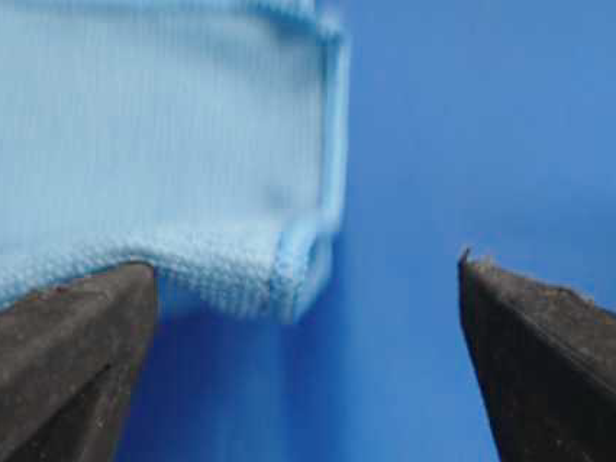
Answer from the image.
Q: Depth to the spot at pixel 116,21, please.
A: 24.5 centimetres
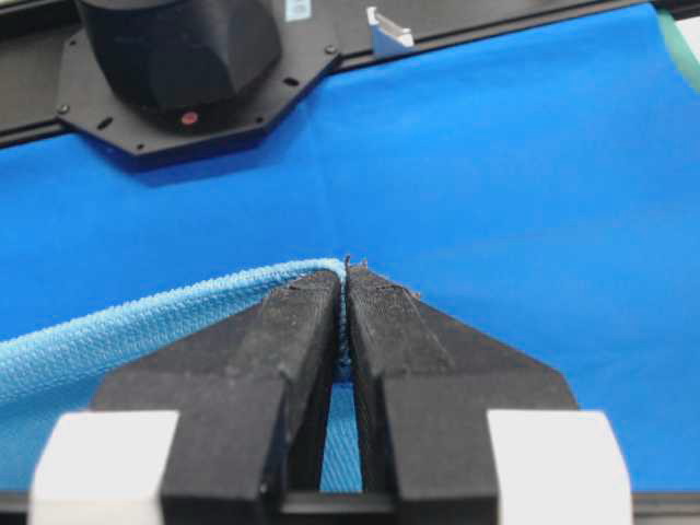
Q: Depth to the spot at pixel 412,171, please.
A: 43.8 centimetres
